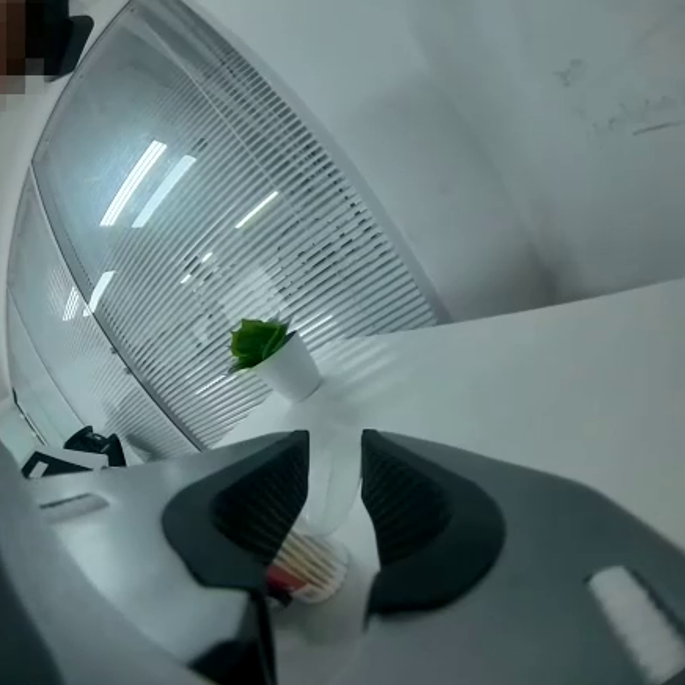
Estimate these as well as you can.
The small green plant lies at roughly 37.6 cm from the camera.
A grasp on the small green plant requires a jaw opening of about 8.4 cm.
